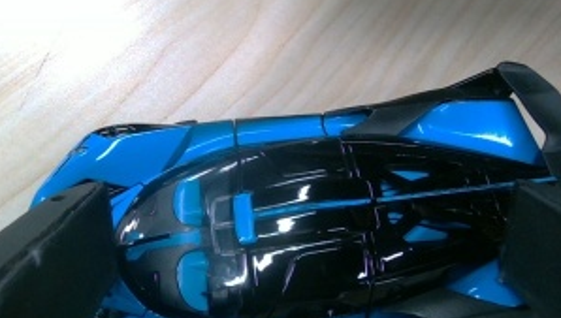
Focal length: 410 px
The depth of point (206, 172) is 102 mm.
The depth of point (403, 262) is 91 mm.
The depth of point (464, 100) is 111 mm.
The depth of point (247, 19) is 160 mm.
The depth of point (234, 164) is 100 mm.
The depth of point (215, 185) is 99 mm.
